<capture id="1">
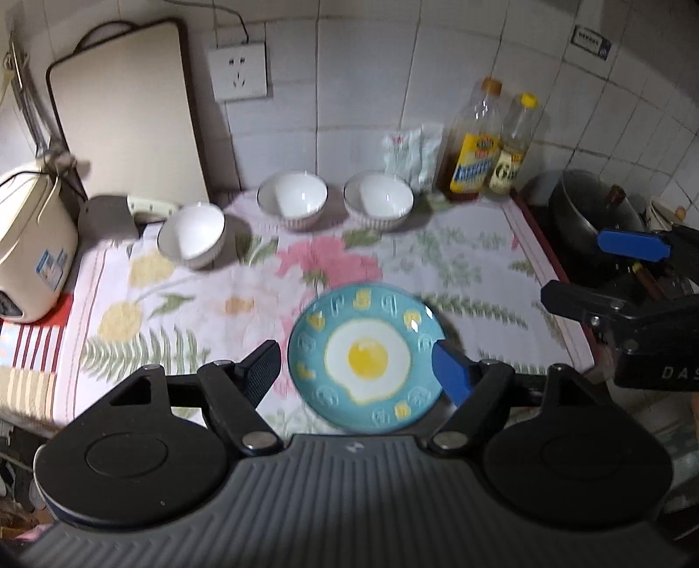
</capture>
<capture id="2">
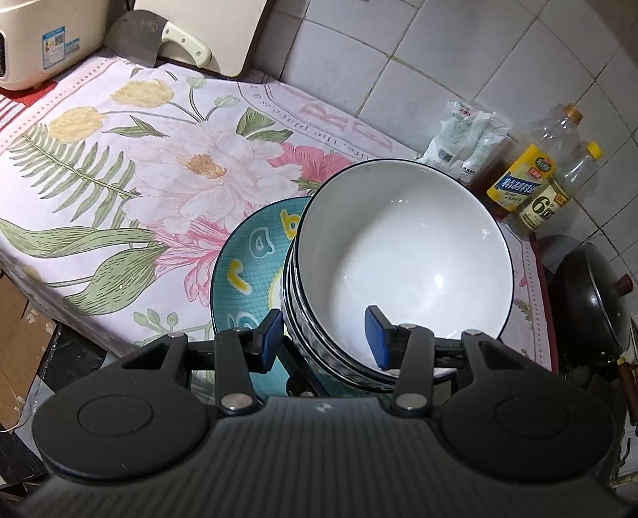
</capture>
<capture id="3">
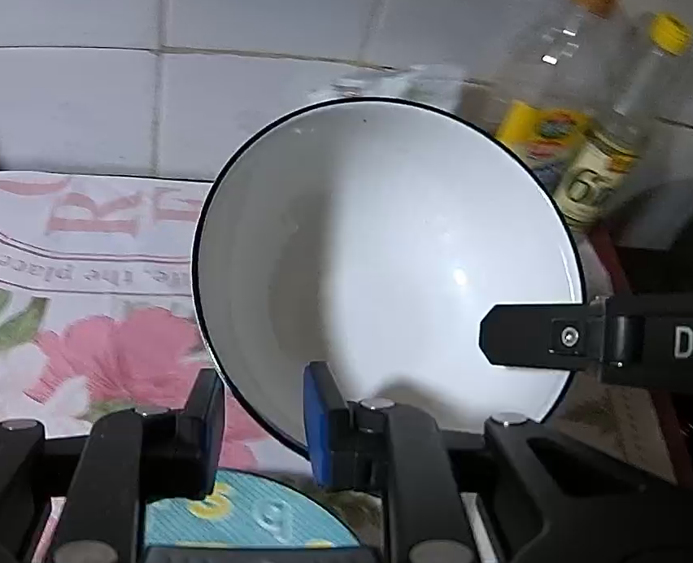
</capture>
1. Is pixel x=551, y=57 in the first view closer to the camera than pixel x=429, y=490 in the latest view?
no
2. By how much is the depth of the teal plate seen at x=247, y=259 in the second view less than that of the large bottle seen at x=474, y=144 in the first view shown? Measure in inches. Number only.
11.5
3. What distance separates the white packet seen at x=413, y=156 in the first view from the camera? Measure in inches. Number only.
22.2
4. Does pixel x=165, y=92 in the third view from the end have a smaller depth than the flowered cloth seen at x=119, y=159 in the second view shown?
no
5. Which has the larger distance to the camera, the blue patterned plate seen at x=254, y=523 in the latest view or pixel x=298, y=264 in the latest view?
blue patterned plate seen at x=254, y=523 in the latest view
